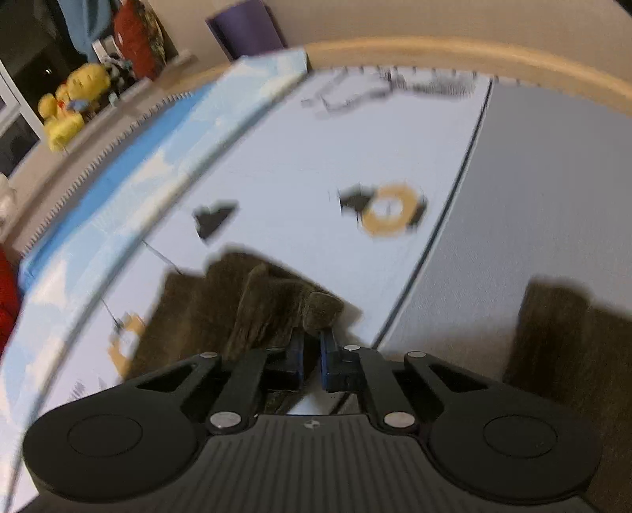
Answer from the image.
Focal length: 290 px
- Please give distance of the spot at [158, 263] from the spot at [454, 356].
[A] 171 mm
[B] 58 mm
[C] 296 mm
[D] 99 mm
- C
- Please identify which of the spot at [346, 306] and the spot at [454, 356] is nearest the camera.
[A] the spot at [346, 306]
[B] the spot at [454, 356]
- B
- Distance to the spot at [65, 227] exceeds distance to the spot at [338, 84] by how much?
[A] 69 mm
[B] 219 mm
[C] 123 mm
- C
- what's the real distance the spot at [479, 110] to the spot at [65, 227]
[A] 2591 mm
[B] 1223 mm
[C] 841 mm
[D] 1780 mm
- C
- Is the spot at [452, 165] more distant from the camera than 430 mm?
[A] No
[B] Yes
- A
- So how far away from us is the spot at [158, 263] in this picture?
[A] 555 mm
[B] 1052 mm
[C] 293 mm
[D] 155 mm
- C
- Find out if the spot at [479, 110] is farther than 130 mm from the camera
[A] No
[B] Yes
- B
